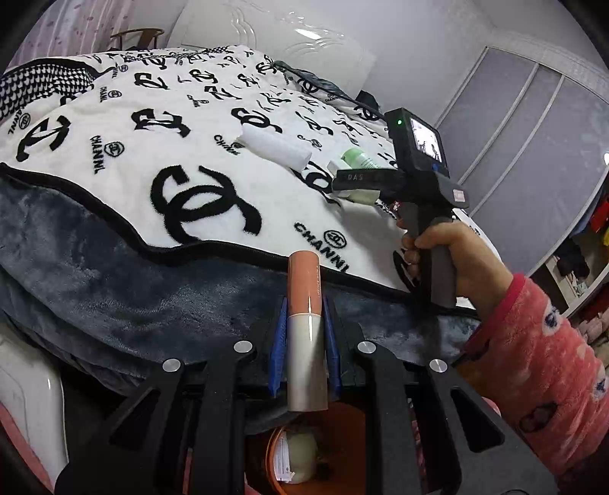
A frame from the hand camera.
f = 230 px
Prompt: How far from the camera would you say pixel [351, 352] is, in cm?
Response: roughly 8 centimetres

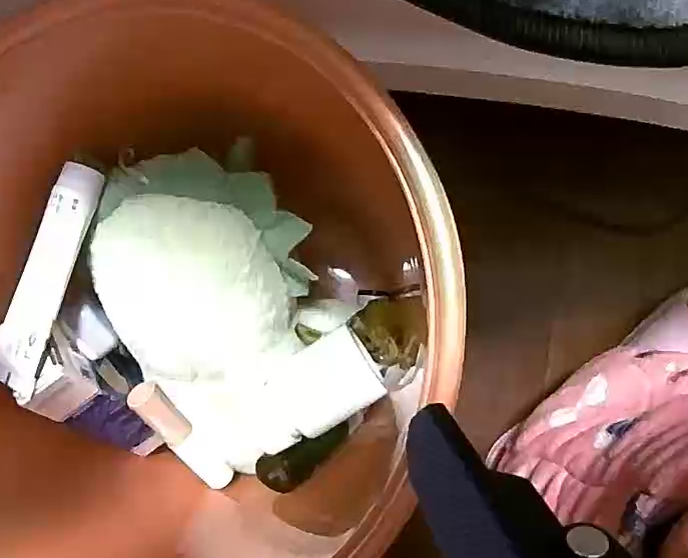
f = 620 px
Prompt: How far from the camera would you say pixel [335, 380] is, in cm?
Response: roughly 29 centimetres

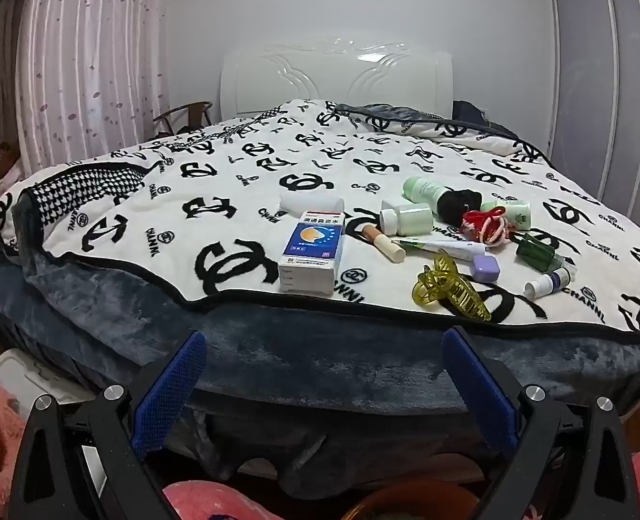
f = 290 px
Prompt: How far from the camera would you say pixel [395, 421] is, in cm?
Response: roughly 21 centimetres

